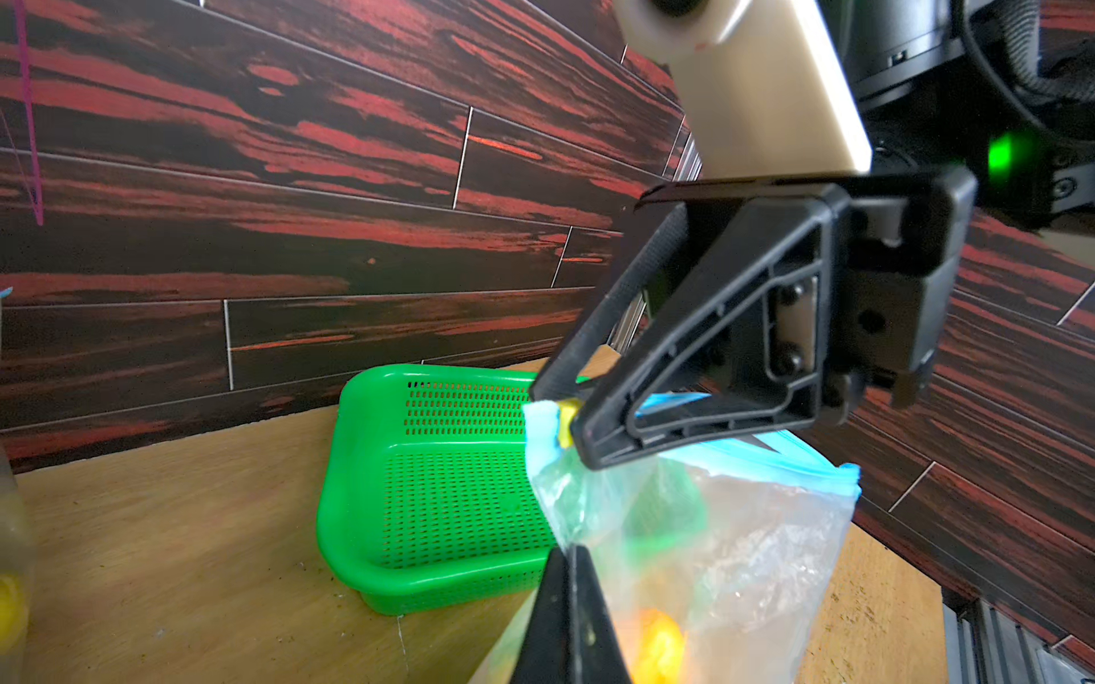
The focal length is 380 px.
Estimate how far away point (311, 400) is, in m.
0.489
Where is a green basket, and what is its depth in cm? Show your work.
Location: (431, 525)
Edges: (415, 364), (443, 606)
Size in the image = √((443 - 415)² + (606 - 364)²) = 244 px
True size ≈ 23.5 cm
Distance = focal length × true size / size in the image = 380 × 23.5 / 244 = 36.6 cm
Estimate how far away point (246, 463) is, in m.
0.404
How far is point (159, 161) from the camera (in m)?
0.290
